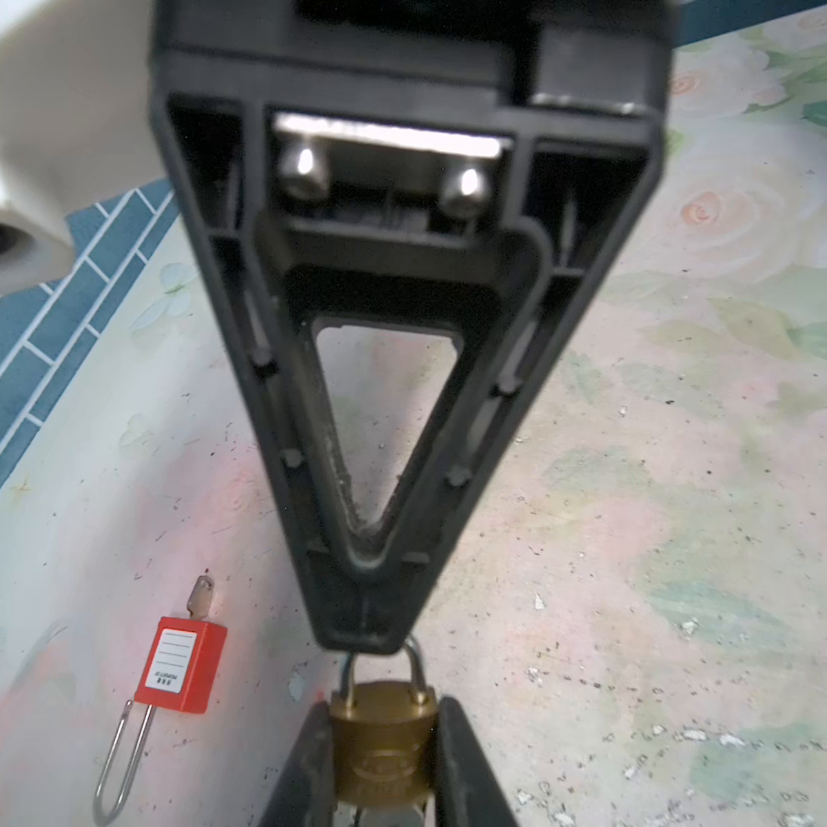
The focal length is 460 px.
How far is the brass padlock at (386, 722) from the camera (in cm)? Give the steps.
Physical span ≈ 1.9 cm
Edges: (332, 727), (435, 719)
Span in the image = sqrt((435 - 332)^2 + (727 - 719)^2) = 103 px
Distance = focal length * physical span / span in the image = 460 * 1.9 / 103 = 8.5 cm
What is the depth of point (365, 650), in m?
0.08
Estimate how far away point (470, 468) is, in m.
0.07
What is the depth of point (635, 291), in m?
0.30
